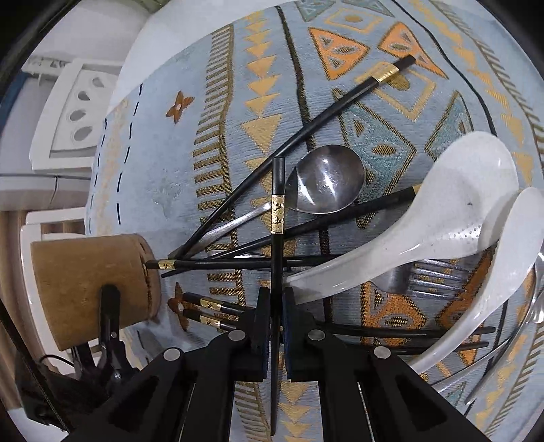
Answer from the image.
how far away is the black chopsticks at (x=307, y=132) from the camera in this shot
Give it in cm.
11.8 cm.

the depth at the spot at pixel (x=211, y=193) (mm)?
152 mm.

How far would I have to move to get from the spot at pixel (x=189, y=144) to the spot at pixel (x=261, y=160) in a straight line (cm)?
7.9 cm.

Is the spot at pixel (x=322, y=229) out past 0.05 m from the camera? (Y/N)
Y.

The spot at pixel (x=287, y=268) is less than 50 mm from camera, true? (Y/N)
N.

